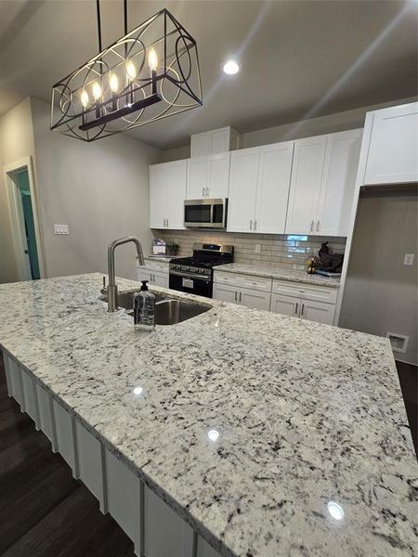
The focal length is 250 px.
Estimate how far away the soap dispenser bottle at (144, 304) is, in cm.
111.7
